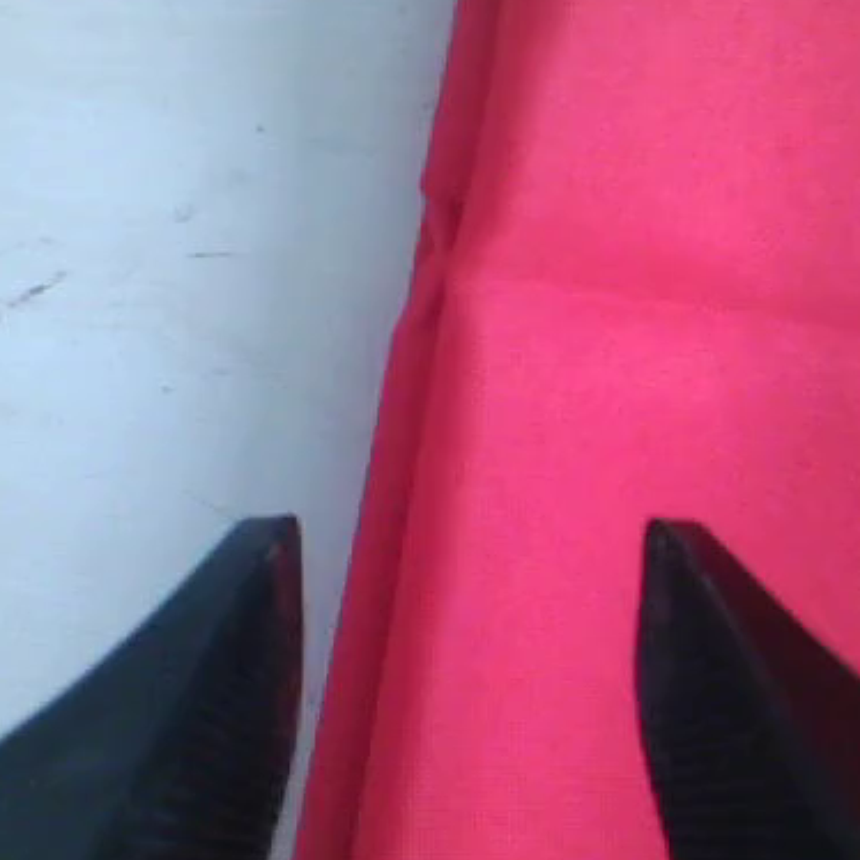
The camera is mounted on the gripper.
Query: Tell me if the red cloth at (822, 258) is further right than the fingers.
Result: yes
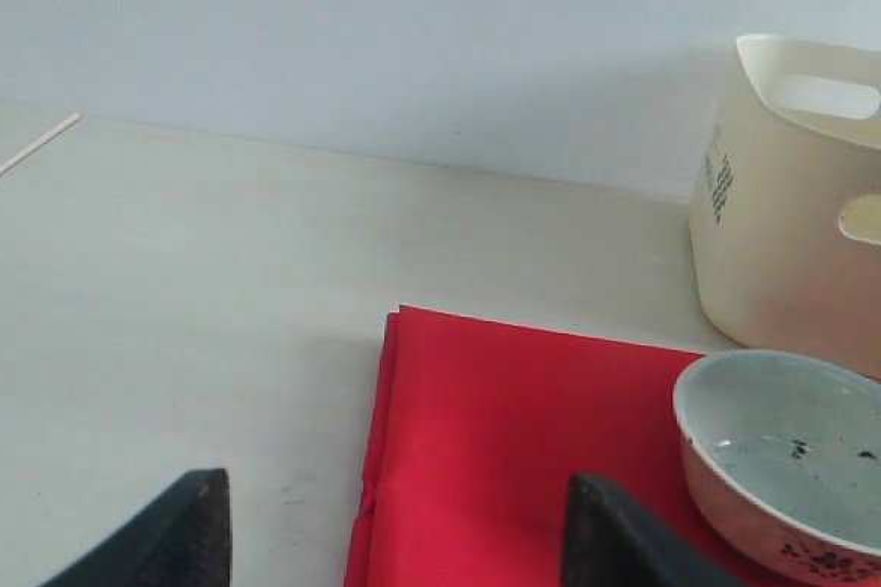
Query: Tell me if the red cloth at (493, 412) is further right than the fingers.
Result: yes
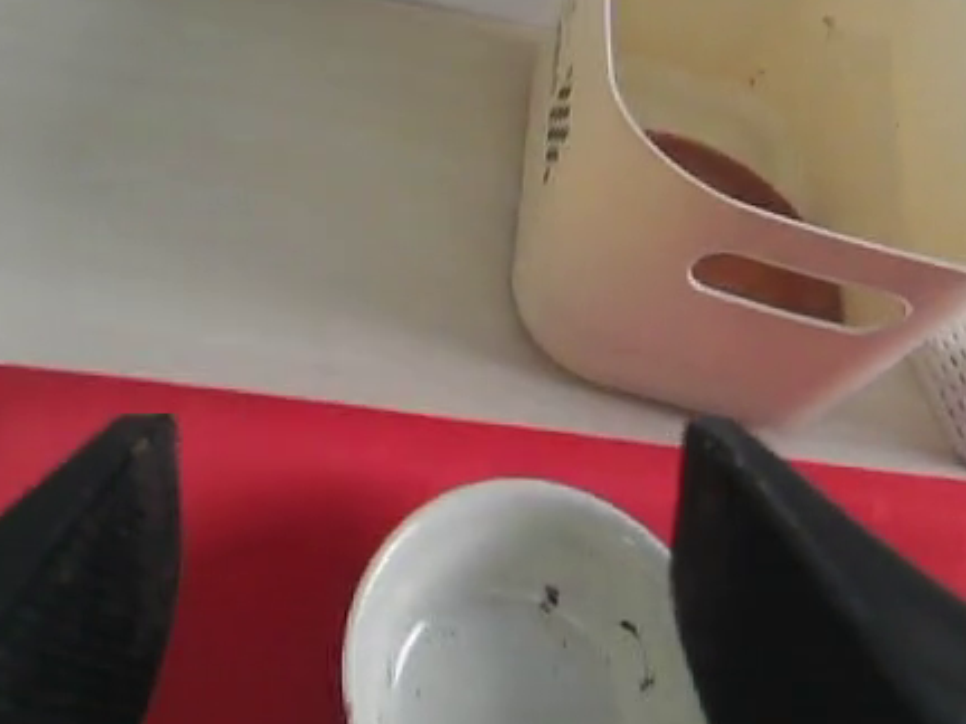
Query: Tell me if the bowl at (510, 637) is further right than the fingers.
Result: yes
